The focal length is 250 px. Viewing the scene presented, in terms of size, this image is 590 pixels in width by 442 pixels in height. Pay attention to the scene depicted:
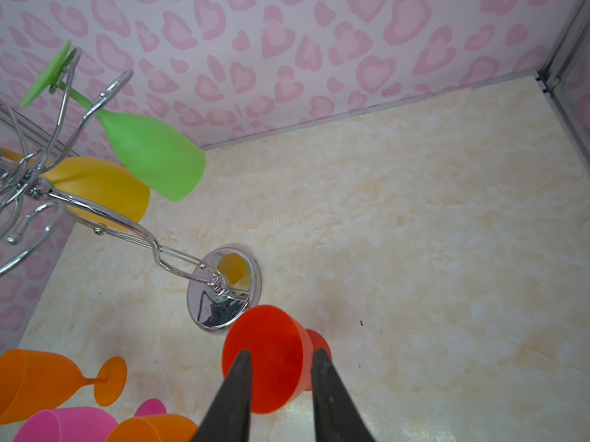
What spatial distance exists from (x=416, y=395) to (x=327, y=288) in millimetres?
164

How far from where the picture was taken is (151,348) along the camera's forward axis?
0.444 meters

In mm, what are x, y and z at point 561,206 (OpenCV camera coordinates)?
(360, -19, 363)

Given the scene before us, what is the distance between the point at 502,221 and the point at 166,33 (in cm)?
63.5

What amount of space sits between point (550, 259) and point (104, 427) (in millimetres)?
605

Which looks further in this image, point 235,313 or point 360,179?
point 360,179

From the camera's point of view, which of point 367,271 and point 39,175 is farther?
point 367,271

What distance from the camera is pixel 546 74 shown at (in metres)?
0.475

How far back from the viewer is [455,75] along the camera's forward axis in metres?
0.500

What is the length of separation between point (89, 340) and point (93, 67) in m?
0.549

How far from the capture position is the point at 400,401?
0.317 m

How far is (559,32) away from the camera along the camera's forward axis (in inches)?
17.24

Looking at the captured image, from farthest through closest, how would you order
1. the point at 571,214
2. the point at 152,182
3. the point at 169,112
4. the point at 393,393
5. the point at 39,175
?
the point at 169,112
the point at 571,214
the point at 393,393
the point at 152,182
the point at 39,175

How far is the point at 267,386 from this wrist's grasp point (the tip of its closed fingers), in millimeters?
156

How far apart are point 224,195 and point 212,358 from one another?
1.023ft

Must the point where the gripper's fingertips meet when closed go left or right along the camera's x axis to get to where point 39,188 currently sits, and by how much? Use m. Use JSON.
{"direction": "left", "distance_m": 0.208}

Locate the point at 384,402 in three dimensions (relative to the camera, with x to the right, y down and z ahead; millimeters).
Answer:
(111, 215, 321)

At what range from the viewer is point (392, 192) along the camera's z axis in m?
0.442

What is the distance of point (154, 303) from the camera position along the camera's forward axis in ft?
1.593

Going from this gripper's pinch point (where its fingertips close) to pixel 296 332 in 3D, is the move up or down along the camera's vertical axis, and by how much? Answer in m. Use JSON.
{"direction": "down", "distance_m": 0.047}

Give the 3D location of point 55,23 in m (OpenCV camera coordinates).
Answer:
(-0.455, -0.352, 0.441)

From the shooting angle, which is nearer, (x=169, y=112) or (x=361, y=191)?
(x=361, y=191)

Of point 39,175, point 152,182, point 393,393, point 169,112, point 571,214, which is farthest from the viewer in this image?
point 169,112

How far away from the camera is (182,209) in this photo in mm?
579

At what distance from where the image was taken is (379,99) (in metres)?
0.549

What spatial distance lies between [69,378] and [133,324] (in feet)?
0.408

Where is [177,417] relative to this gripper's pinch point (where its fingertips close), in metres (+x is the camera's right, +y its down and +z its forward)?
(-0.126, 0.157, 0.176)
